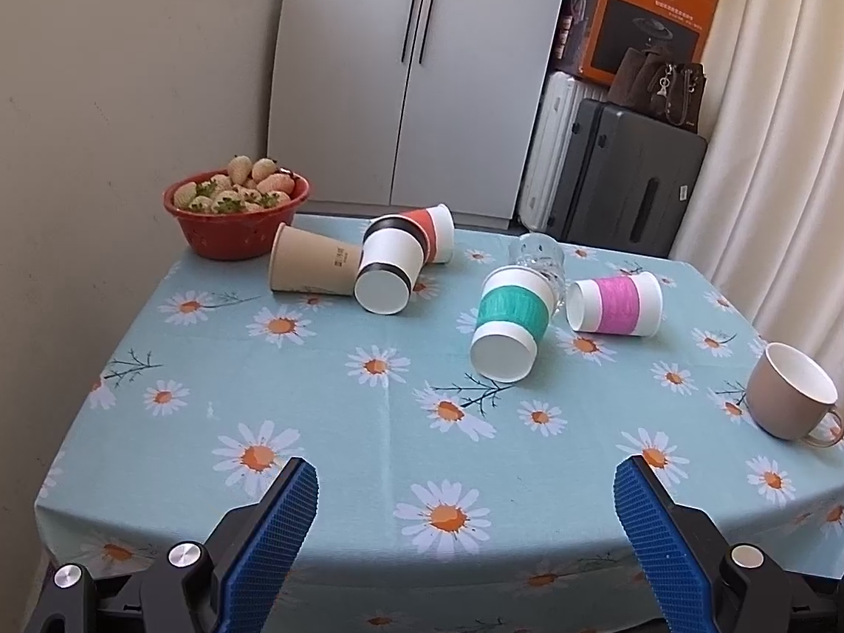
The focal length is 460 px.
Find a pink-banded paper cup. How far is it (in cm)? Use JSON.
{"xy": [608, 306], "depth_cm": 45.7}
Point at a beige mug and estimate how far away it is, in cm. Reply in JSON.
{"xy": [792, 392], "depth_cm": 35.7}
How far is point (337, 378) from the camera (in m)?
0.36
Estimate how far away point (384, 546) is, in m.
0.25
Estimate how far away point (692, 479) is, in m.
0.33
